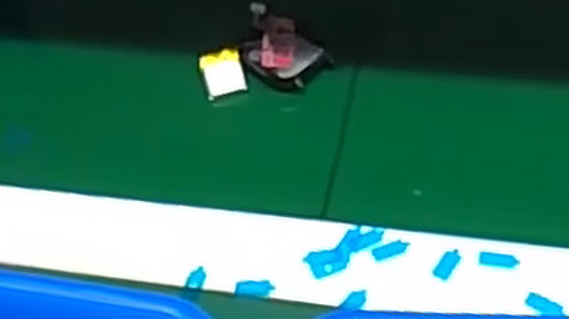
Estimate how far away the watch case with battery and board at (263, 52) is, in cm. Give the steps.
Endpoints: (210, 100), (292, 19)
Physical size ≈ 5.8 cm
Apparent size = √((292 - 210)² + (100 - 19)²) = 115 px
Focal length ≈ 1030 px
Depth = focal length · physical size / apparent size = 1030 · 5.8 / 115 = 51.9 cm
